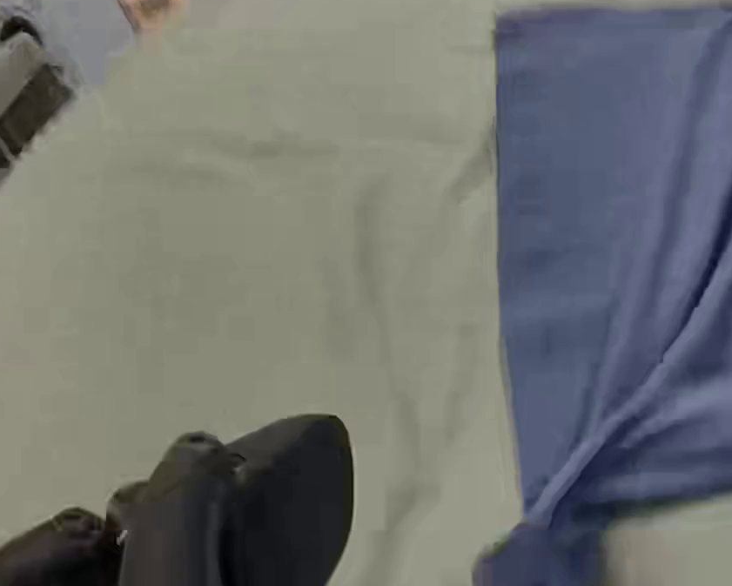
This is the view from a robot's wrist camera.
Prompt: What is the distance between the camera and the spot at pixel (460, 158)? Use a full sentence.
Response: The z-distance from the camera to the spot at pixel (460, 158) is 32.4 centimetres.

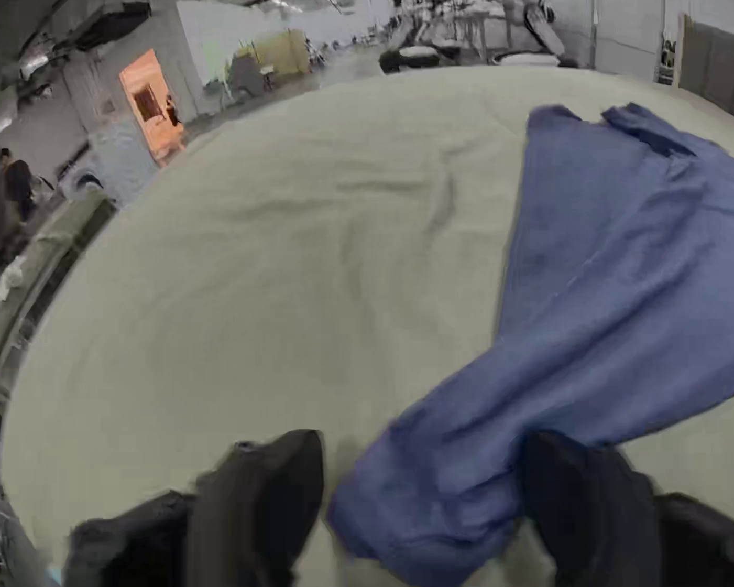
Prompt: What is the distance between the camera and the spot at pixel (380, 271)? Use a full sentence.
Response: The z-distance from the camera to the spot at pixel (380, 271) is 17.3 centimetres.

